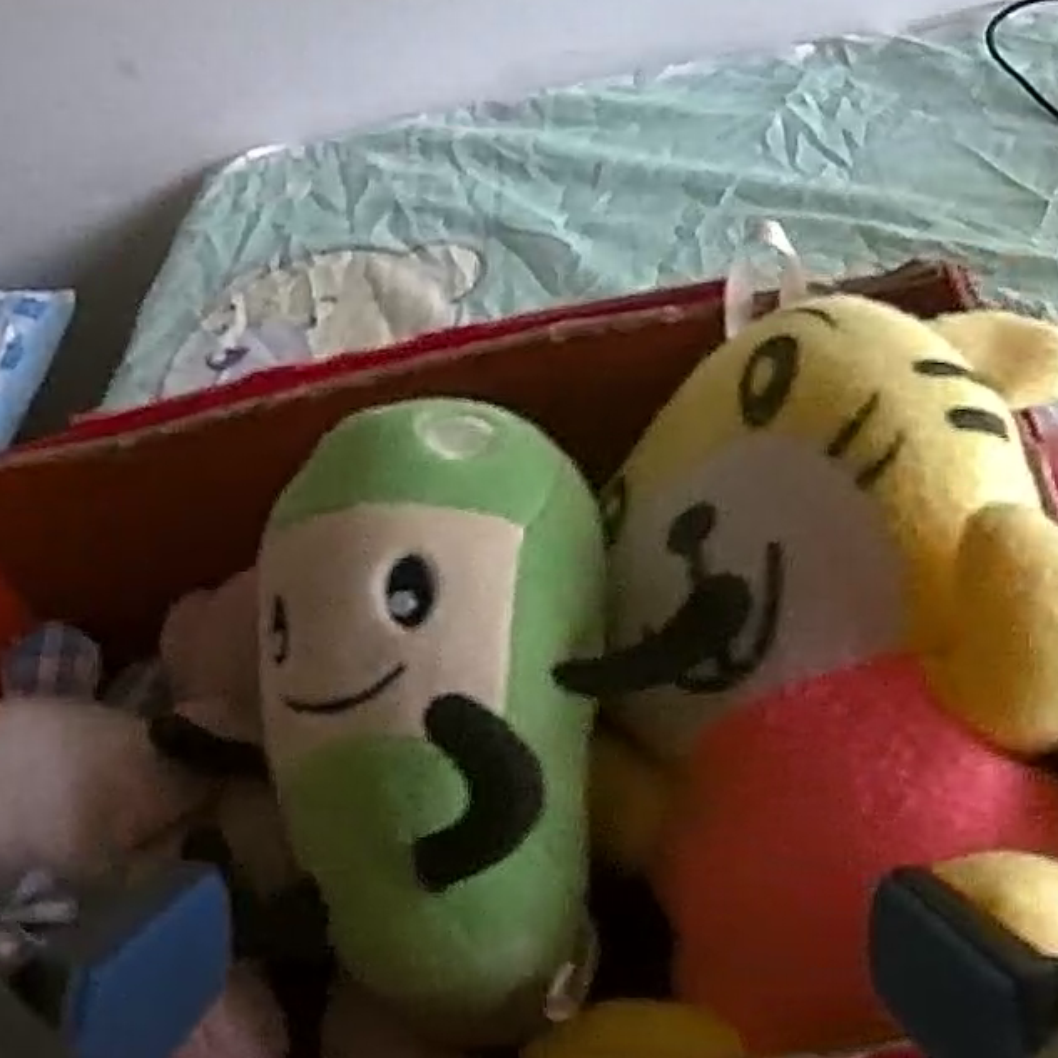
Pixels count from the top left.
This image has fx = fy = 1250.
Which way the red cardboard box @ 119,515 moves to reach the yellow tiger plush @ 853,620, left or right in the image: right.
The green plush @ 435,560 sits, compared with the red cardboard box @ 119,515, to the right in the photo.
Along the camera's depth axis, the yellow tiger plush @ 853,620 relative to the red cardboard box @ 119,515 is closer.
